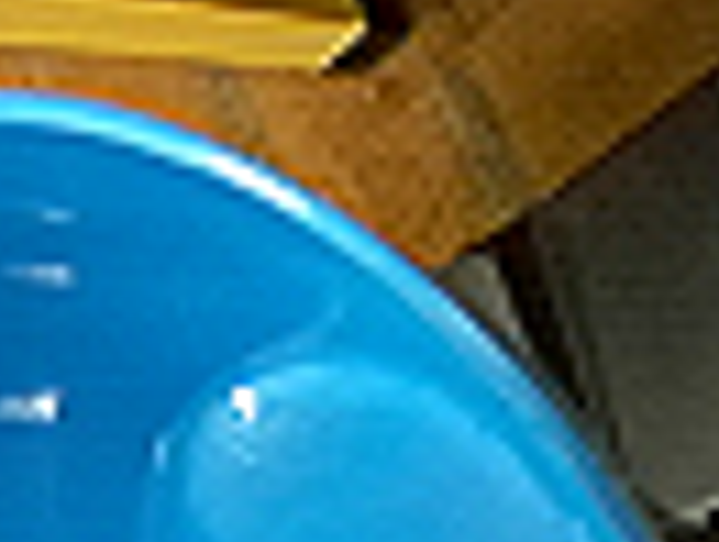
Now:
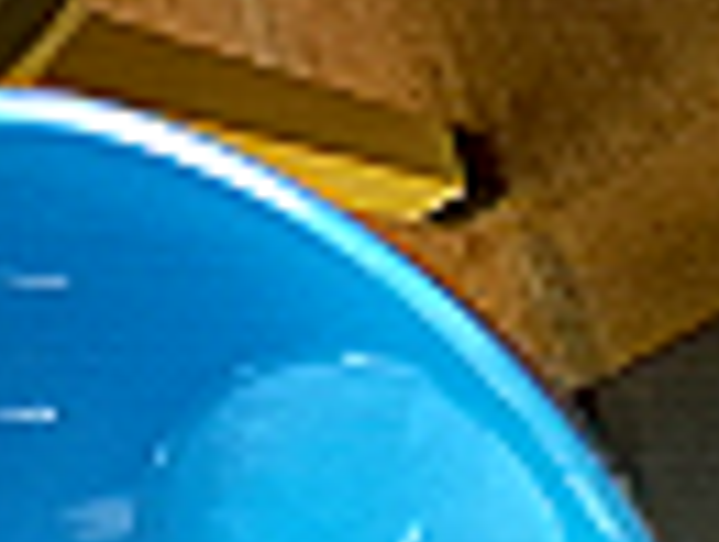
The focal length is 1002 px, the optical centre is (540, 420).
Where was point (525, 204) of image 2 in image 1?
[435, 38]
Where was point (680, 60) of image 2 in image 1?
out of view
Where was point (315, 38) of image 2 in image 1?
out of view
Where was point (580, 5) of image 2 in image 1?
out of view
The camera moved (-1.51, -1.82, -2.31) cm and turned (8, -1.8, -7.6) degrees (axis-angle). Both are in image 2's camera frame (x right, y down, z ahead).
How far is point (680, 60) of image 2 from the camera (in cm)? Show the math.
In image 1: out of view, so can't triangulate
Depth ≈ 91.5 cm
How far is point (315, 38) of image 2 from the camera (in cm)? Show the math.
In image 1: out of view, so can't triangulate
Depth ≈ 125.4 cm
